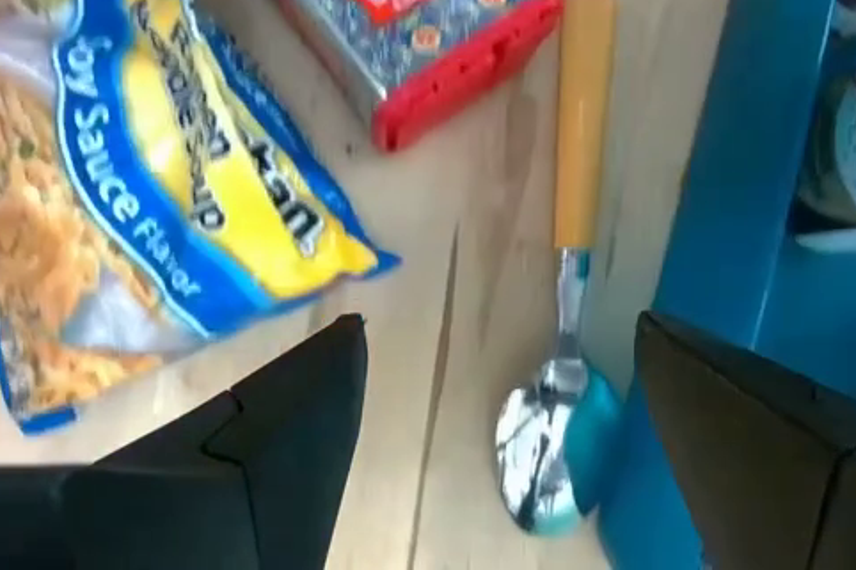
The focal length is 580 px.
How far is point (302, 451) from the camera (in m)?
0.073
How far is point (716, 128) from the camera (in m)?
0.196
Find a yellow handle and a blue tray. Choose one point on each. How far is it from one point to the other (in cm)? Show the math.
Yellow handle: at (592, 7), depth ≈ 20.5 cm
Blue tray: at (801, 304), depth ≈ 21.5 cm
Offset in the image plane ≈ 13.4 cm
Depth offset = 21.5 - 20.5 = 1.0 cm
Straight-line distance = sqrt(offset in the image plane^2 + depth offset^2) = sqrt(13.4^2 + 1.0^2) = 13.4 cm
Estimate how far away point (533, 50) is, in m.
0.186
